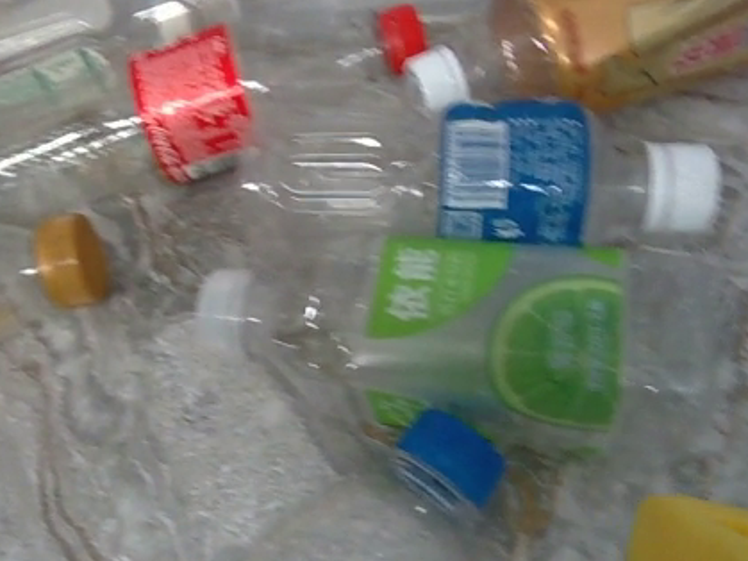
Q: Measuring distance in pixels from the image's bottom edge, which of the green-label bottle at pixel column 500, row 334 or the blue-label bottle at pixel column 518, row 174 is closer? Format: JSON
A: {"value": "the green-label bottle"}
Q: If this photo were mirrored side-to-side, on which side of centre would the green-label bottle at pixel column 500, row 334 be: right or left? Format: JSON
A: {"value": "left"}
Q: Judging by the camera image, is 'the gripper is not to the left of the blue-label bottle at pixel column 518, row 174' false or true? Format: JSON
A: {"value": "false"}
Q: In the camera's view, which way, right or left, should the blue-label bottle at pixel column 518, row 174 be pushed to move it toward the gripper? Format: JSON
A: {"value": "left"}
